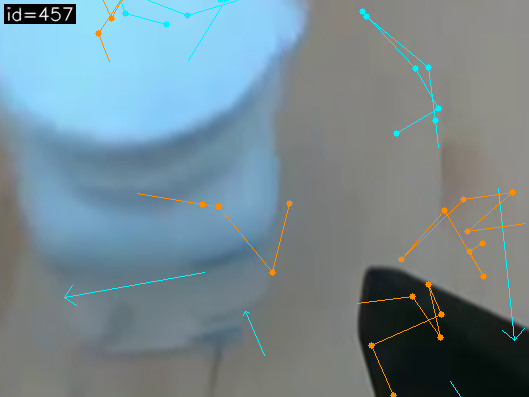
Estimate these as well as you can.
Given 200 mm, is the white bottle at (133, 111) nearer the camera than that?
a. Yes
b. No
a.
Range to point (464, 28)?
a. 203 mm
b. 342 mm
a.
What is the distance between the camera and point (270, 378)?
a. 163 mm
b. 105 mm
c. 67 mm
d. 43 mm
a.
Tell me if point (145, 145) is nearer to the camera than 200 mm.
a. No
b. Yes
b.
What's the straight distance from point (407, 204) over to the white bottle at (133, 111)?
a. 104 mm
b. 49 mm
a.
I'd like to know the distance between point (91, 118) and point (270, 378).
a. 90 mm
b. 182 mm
a.
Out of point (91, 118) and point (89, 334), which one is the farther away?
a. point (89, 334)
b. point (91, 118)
a.
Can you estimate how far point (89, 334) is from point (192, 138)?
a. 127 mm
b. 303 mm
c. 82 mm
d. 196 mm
c.
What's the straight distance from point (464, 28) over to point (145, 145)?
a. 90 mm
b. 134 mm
b.
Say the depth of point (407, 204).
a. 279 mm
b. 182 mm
b.
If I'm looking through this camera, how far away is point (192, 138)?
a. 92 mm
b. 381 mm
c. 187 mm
a.
